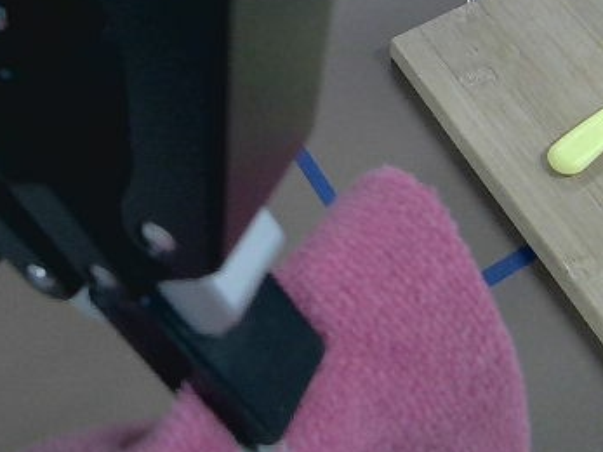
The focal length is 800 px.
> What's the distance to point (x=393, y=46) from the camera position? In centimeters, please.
Roughly 52.1 cm.
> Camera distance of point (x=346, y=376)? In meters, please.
Roughly 0.163 m.
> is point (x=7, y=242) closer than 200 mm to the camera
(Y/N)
Y.
